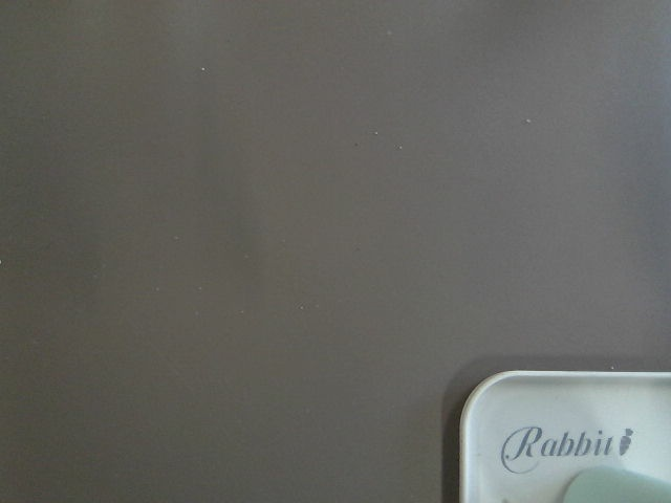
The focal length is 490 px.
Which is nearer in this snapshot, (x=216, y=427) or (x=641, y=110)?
(x=216, y=427)

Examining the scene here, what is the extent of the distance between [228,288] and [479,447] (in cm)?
17.7

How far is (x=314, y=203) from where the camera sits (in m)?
0.292

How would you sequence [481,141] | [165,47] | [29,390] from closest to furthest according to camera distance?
[29,390] → [165,47] → [481,141]

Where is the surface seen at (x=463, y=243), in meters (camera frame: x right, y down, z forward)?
(0.079, -0.007, 0.302)

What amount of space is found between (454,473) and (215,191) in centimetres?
21.9

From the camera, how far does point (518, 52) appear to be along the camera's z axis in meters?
0.317

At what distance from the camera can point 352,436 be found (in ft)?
0.933

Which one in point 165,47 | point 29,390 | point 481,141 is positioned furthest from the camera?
point 481,141

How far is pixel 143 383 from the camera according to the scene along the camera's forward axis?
0.892 ft

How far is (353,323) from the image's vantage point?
289mm

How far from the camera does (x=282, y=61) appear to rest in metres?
0.296

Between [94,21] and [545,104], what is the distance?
0.281m

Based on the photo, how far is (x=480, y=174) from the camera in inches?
12.08

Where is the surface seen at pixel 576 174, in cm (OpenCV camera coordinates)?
(15.5, -5.2, 31.5)

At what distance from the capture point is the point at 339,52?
0.987 ft

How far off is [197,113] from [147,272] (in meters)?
0.097

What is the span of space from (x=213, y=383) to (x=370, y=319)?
9.8cm

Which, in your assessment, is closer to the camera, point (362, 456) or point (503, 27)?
point (362, 456)

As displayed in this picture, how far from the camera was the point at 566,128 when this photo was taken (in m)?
0.317

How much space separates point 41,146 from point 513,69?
11.41 inches

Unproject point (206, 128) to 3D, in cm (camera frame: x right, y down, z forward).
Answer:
(-7.6, -7.4, 28.7)
